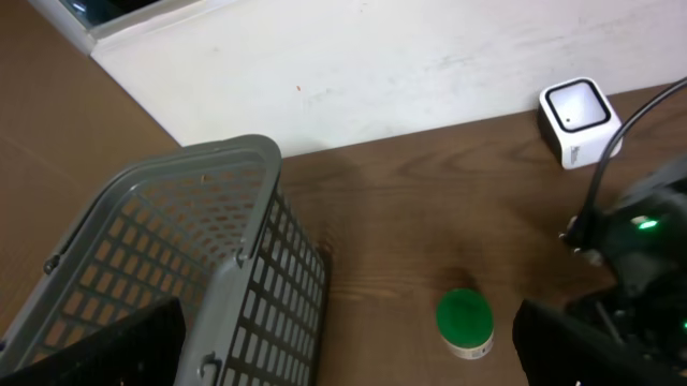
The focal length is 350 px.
How far is the green-lidded jar from where the fingertips are, in centimeters?
36
